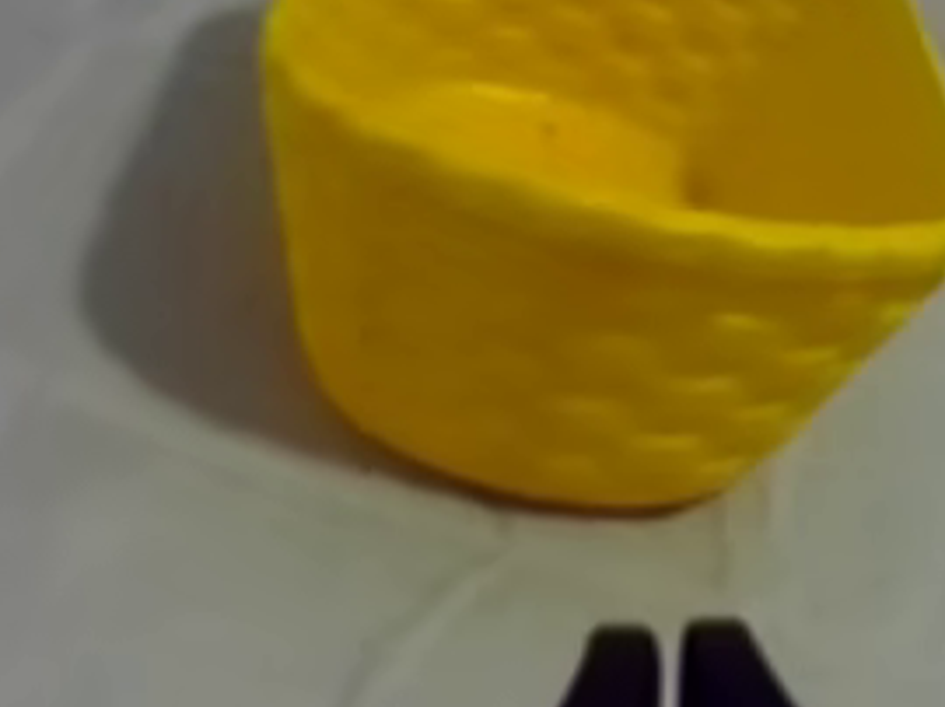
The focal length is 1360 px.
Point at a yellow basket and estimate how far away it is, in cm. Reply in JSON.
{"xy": [645, 148], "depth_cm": 52.7}
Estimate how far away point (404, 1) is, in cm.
46.9
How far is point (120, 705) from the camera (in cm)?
30.2
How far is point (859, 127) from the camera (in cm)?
42.4
